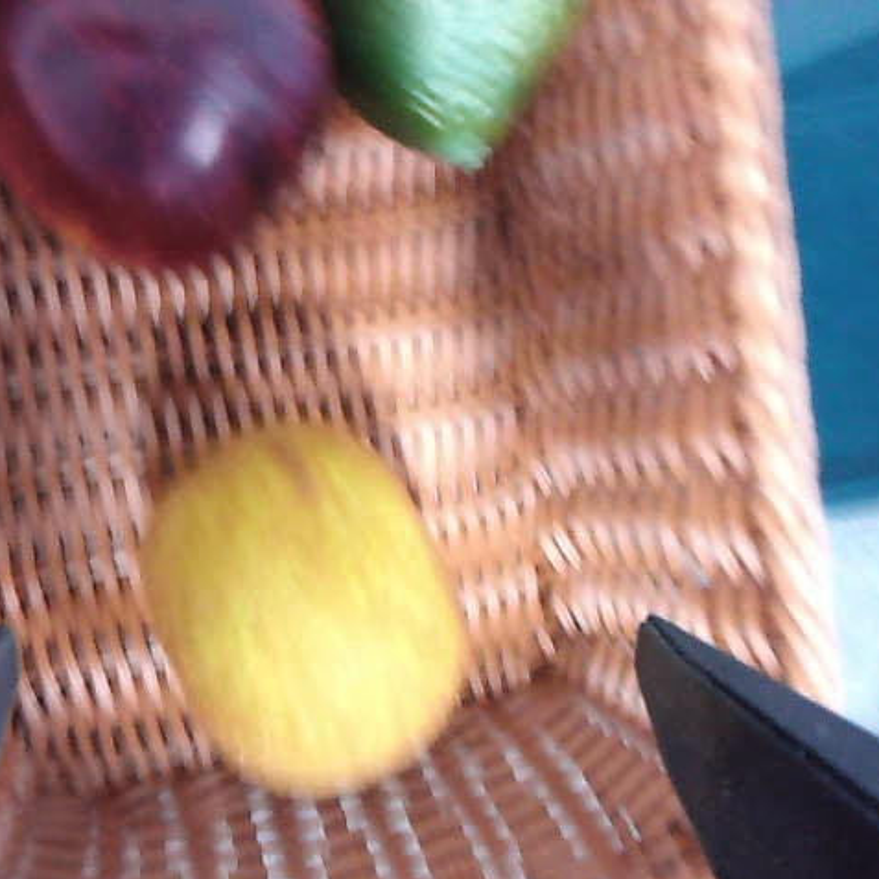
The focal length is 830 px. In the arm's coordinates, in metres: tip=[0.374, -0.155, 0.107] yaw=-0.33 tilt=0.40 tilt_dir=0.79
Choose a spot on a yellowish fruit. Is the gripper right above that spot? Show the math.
Yellowish fruit: pixel (301, 607)
Going straight down, the gripper lands at: (310, 609)
Gap right in the image ~ -0.001 m
Gap up in the image ~ 0.001 m
Image right, in the arm's axes = (cos(yaw), sin(yaw)) = (cos(-0.33), sin(-0.33)) = (0.946, -0.324)
Image up, in the arm's axes = (-sin(yaw), cos(yaw)) = (0.324, 0.946)
Move = gap right * image right + gap up * image up = -0.001 * (0.946, -0.324) + 0.001 * (0.324, 0.946) = (-0.001, 0.001) m
New position = tip + move = (0.374, -0.155) + (-0.001, 0.001) = (0.373, -0.154) m
Length of the move = sqrt((-0.001)**2 + 0.001**2) = 0.001 m
Lined up (within 0.02 m)? 0.001 < 0.02, so yes
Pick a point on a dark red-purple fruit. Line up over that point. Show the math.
Dark red-purple fruit: pixel (157, 113)
Going straight down, the gripper lands at: (310, 609)
Gap right in the image ~ -0.026 m
Gap up in the image ~ 0.081 m
Image right, in the arm's axes = (cos(yaw), sin(yaw)) = (cos(-0.33), sin(-0.33)) = (0.946, -0.324)
Image up, in the arm's axes = (-sin(yaw), cos(yaw)) = (0.324, 0.946)
Move = gap right * image right + gap up * image up = -0.026 * (0.946, -0.324) + 0.081 * (0.324, 0.946) = (0.002, 0.085) m
New position = tip + move = (0.374, -0.155) + (0.002, 0.085) = (0.376, -0.070) m
Length of the move = sqrt(0.002**2 + 0.085**2) = 0.085 m
Already lined up (within 0.02 m)? 0.085 >= 0.02, so no
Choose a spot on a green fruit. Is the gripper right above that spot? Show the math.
Green fruit: pixel (450, 65)
Going straight down, the gripper lands at: (310, 609)
Gap right in the image ~ 0.026 m
Gap up in the image ~ 0.098 m
Image right, in the arm's axes = (cos(yaw), sin(yaw)) = (cos(-0.33), sin(-0.33)) = (0.946, -0.324)
Image up, in the arm's axes = (-sin(yaw), cos(yaw)) = (0.324, 0.946)
Move = gap right * image right + gap up * image up = 0.026 * (0.946, -0.324) + 0.098 * (0.324, 0.946) = (0.056, 0.084) m
New position = tip + move = (0.374, -0.155) + (0.056, 0.084) = (0.430, -0.071) m
Length of the move = sqrt(0.056**2 + 0.084**2) = 0.101 m
Lined up (within 0.02 m)? 0.101 >= 0.02, so no
